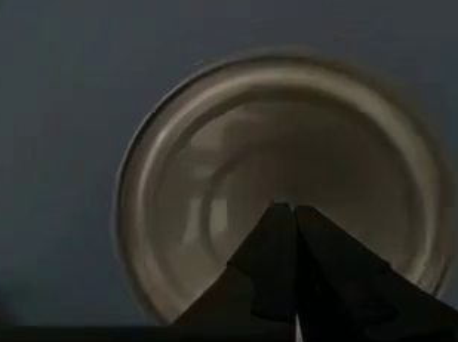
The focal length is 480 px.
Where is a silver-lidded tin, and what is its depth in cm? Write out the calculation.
Pixel: (288, 187)
Edges: (116, 199), (440, 165)
Size in pixels = sqrt((440 - 116)**2 + (199 - 165)**2) = 326 px
Physical size ~ 8.8 cm
Depth = focal length * physical size / size in pixels = 480 * 8.8 / 326 = 13.0 cm
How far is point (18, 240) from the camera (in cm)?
16.0
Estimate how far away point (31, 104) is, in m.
0.154
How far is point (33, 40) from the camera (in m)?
0.151
